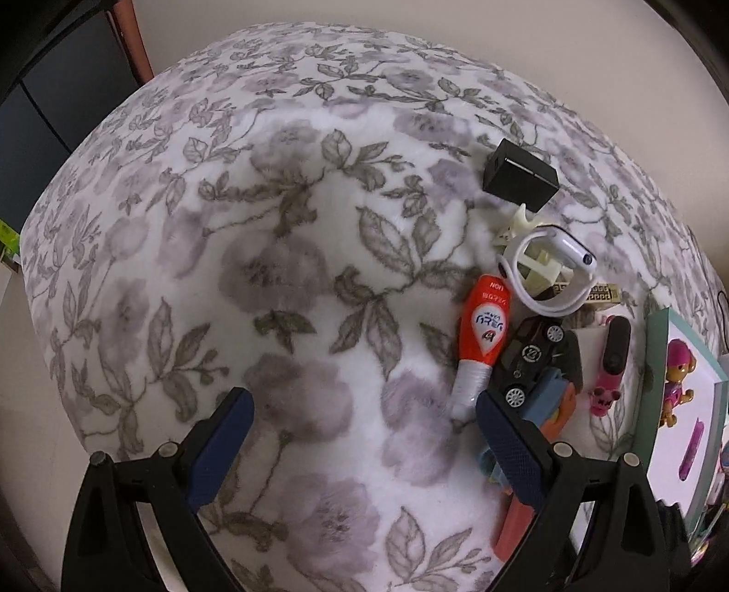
Let me know the depth of the white watch at pixel [548, 273]. Report lengths in meters. Just the number.
0.145
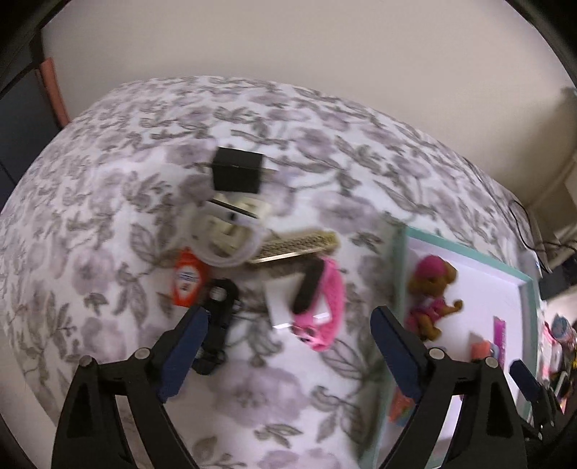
Let me know the depth of the surface at [378, 382]. Report lengths in meters. Just the number.
0.154
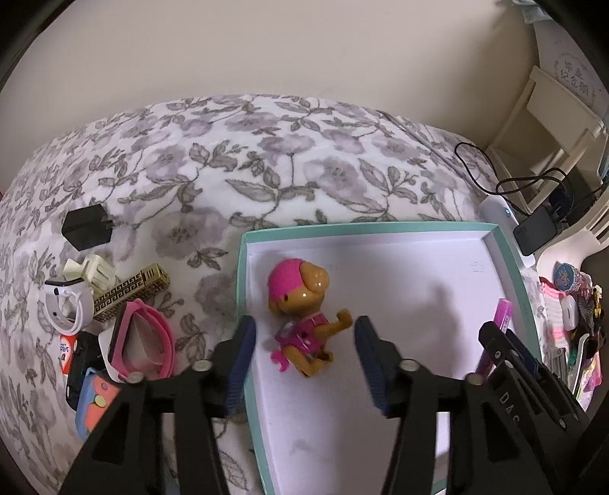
Let me know the depth of the toy dog at pixel [301, 316]. Report lengths in meters. Just the number.
0.150
